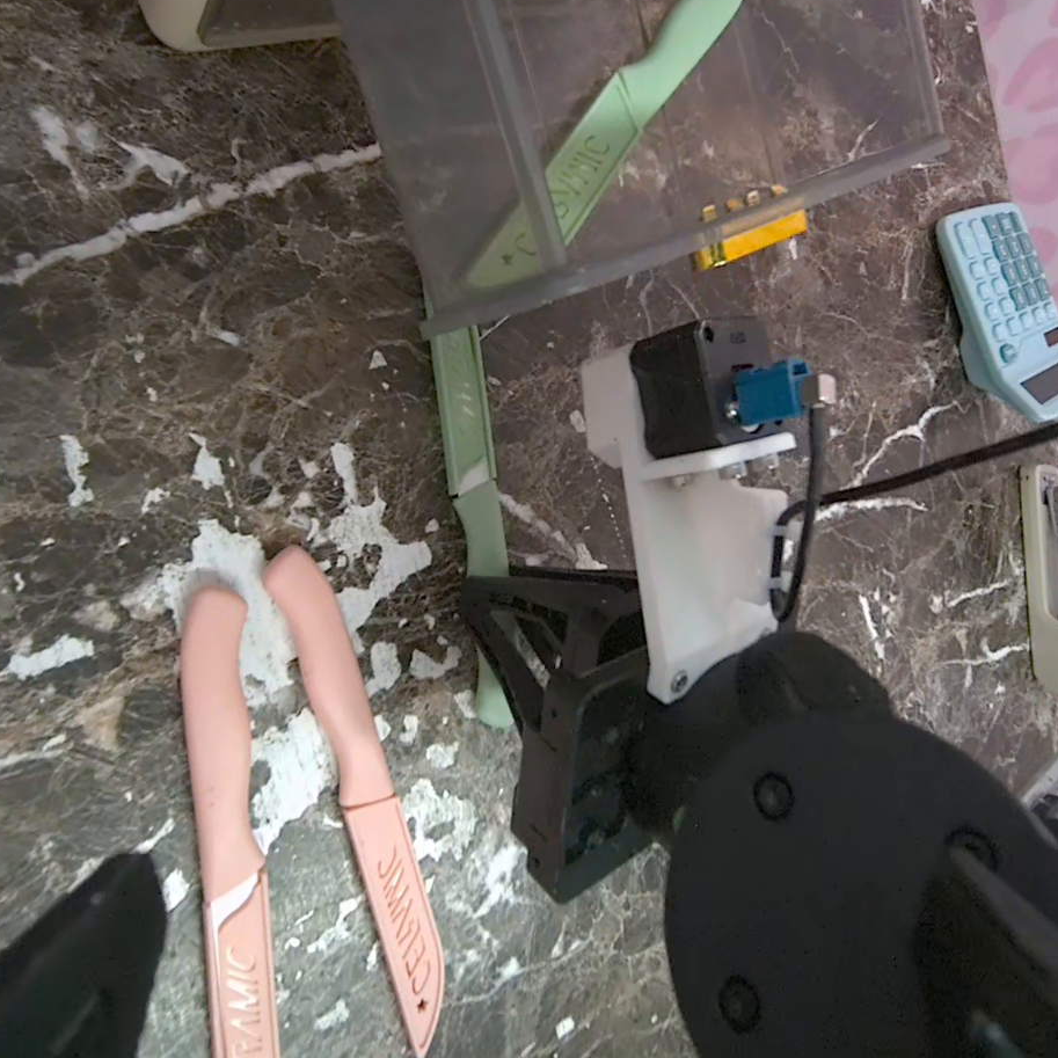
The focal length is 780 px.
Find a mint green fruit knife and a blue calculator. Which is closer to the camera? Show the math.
Mint green fruit knife: pixel (651, 90), depth ≈ 25.5 cm
Blue calculator: pixel (1022, 360), depth ≈ 53.7 cm
Compare the depths: 25.5 < 53.7
Answer: mint green fruit knife
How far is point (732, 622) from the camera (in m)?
0.211
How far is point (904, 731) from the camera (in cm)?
12.1
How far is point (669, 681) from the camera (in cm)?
20.3
